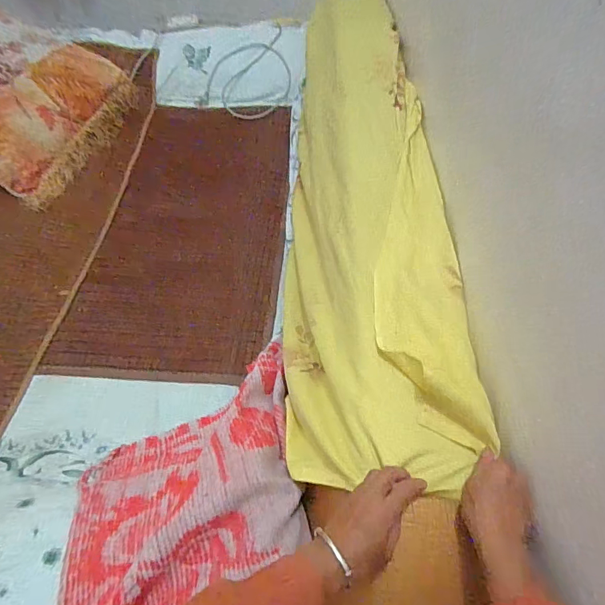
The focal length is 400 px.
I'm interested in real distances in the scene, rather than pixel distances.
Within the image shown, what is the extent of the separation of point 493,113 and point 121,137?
1.231 meters

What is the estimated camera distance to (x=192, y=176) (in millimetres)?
1286

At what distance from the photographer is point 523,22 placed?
0.547 meters

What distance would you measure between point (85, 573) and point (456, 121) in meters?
0.915

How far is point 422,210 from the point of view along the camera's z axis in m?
0.705

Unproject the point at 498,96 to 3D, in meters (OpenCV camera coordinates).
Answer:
(0.296, -0.310, 0.607)

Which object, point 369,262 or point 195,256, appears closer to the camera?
point 369,262

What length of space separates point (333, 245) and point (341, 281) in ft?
0.314

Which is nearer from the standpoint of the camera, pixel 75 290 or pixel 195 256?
pixel 75 290

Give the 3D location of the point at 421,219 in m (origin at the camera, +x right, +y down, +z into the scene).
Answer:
(0.205, -0.143, 0.692)

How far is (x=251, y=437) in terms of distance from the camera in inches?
25.45

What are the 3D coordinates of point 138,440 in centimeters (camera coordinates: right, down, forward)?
(-30.9, 26.1, 76.1)

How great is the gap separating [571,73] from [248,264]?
2.541 ft

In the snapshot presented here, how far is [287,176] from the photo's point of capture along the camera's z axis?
1273 millimetres

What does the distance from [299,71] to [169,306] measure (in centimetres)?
96.8

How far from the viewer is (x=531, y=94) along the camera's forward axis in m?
0.544

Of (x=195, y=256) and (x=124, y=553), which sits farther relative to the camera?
(x=195, y=256)

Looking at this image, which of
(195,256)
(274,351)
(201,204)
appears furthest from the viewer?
(201,204)

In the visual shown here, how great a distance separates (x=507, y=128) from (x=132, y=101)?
1305 millimetres

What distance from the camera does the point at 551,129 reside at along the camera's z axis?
51.1 centimetres

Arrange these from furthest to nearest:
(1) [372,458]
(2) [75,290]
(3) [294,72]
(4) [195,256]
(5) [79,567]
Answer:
(3) [294,72] > (4) [195,256] > (2) [75,290] > (5) [79,567] > (1) [372,458]

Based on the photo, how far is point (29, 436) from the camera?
76.4cm

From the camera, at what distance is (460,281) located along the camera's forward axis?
2.066ft
